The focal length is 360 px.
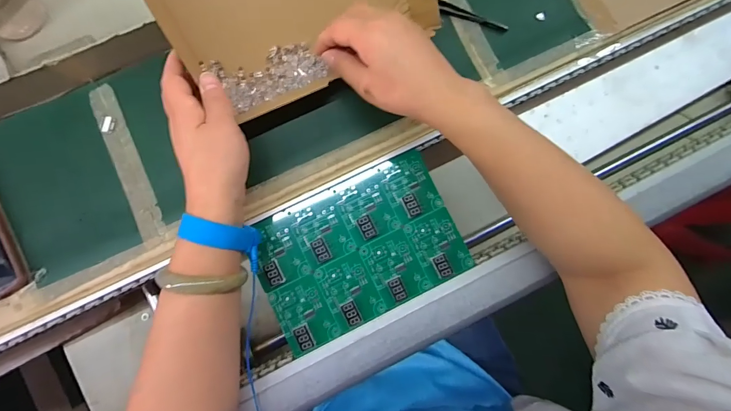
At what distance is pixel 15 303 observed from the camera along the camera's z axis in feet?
1.13

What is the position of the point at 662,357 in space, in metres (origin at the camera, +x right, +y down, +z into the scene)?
(0.188, 0.096, 0.228)

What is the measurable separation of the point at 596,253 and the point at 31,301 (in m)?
0.51

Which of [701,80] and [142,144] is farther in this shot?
[701,80]

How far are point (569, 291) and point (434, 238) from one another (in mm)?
132

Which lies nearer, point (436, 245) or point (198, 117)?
point (198, 117)

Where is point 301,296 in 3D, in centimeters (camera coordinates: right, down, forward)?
(-6.5, 9.3, 36.7)

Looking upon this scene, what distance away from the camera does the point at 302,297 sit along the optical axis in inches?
14.46

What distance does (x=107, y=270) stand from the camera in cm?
34.4

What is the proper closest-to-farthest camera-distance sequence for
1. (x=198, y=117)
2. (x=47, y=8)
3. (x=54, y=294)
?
(x=198, y=117)
(x=54, y=294)
(x=47, y=8)

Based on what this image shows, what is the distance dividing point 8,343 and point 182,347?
0.23m

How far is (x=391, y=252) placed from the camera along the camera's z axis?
1.231ft

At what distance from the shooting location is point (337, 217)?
376 mm

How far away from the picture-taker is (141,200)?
356mm

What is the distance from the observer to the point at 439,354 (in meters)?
0.50

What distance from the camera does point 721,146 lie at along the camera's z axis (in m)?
0.40

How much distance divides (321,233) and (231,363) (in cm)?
14.2

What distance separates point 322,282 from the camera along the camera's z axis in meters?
0.37

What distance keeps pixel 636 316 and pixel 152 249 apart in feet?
1.34

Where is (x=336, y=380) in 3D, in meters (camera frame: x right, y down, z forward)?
(-0.029, 0.171, 0.353)

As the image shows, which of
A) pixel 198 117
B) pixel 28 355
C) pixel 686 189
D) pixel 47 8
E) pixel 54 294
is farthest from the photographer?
pixel 47 8

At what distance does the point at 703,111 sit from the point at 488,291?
0.45 m

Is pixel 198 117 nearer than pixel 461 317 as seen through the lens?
Yes
